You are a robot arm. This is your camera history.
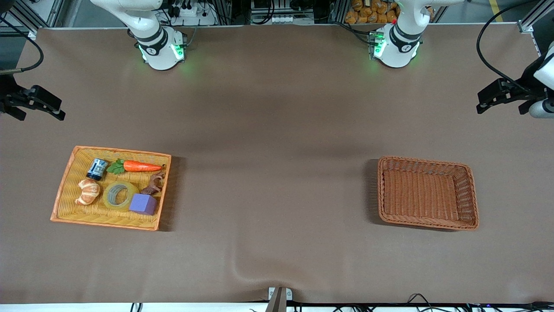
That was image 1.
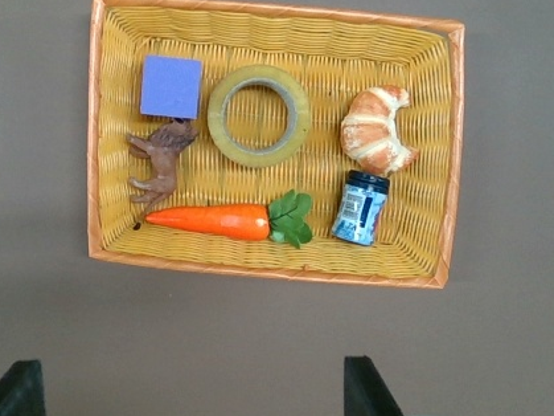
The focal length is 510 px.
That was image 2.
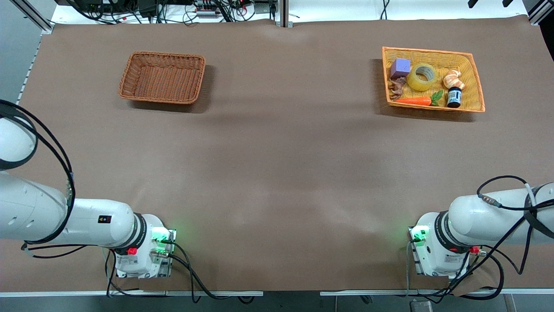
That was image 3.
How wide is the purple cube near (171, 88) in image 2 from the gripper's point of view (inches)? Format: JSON {"answer_in": 2.3}
